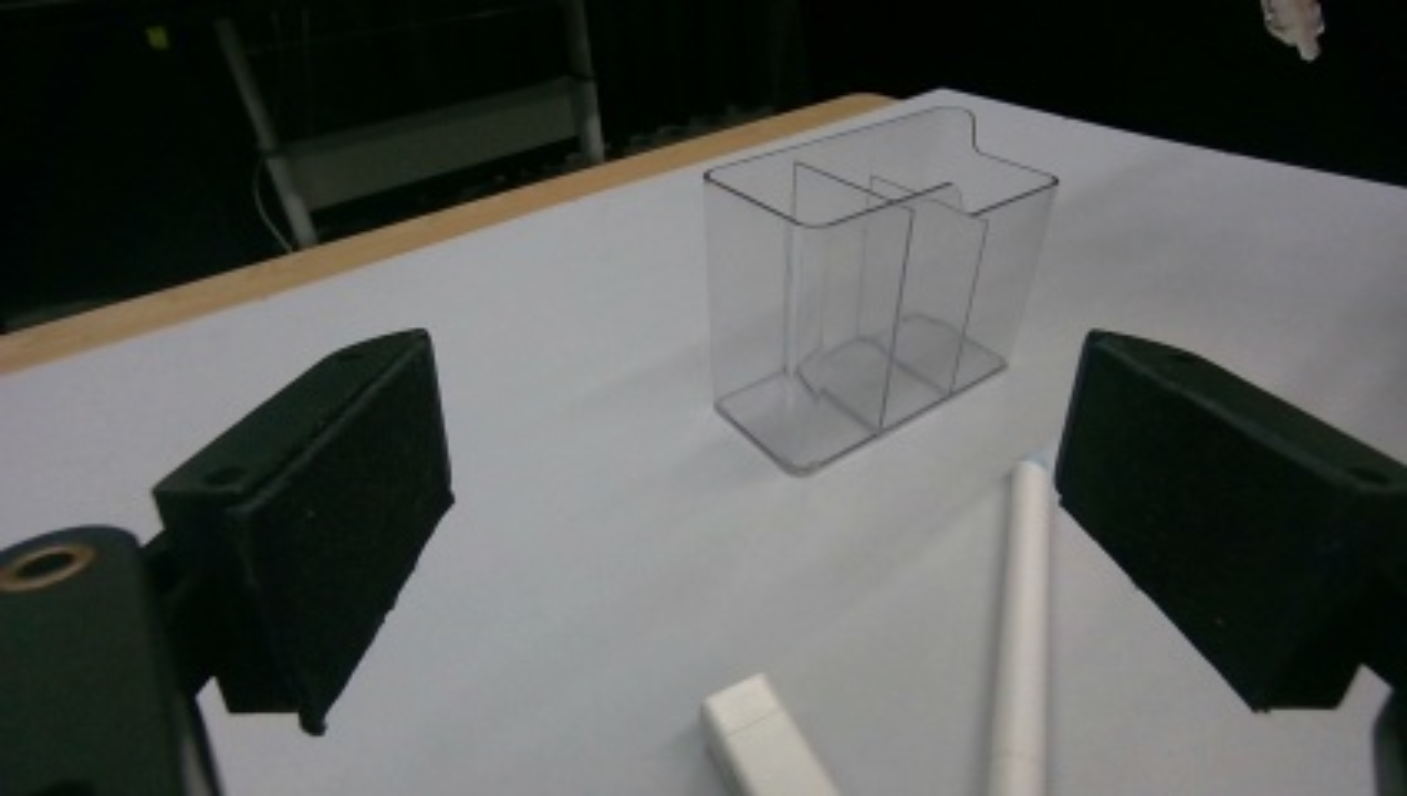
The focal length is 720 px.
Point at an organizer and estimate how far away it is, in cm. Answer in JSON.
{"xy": [877, 283], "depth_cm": 24.2}
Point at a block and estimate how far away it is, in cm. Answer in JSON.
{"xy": [764, 737], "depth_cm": 17.6}
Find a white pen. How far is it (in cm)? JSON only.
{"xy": [1020, 628], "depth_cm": 20.7}
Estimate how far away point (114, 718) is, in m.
0.044
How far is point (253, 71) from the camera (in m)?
1.419
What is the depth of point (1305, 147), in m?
0.642
